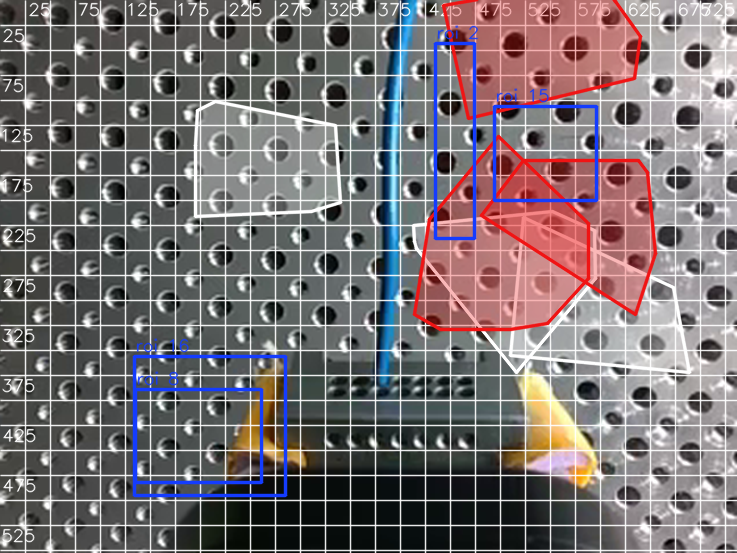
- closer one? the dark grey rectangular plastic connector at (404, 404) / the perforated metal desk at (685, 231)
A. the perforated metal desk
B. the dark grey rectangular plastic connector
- B
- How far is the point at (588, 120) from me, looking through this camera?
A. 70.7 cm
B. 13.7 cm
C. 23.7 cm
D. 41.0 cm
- C
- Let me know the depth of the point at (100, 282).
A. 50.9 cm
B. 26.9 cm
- B
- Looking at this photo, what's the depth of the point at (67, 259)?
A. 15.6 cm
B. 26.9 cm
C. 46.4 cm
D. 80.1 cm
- B
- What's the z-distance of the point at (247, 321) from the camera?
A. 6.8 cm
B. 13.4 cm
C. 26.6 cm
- C
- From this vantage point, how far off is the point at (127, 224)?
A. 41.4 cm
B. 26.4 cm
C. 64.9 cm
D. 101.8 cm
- B
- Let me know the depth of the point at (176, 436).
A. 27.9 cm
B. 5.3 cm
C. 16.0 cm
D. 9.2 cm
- A
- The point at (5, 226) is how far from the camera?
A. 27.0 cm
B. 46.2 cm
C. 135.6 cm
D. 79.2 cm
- A
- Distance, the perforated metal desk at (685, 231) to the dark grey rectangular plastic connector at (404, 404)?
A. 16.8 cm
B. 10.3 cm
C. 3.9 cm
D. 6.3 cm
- A
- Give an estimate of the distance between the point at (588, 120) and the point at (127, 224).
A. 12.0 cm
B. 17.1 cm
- B
